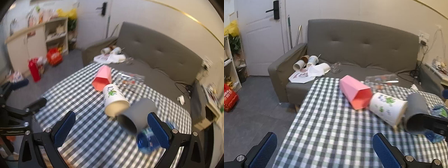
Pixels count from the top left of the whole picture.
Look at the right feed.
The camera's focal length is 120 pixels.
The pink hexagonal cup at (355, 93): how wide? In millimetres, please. approx. 61 millimetres
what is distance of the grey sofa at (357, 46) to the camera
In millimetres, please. approx. 982 millimetres
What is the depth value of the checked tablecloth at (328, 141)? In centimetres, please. approx. 22.6 centimetres
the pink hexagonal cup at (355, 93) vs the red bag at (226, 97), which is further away the red bag
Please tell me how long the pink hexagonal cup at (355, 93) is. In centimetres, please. approx. 10.9 centimetres
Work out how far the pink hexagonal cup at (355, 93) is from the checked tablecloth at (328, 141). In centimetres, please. approx. 12.5 centimetres
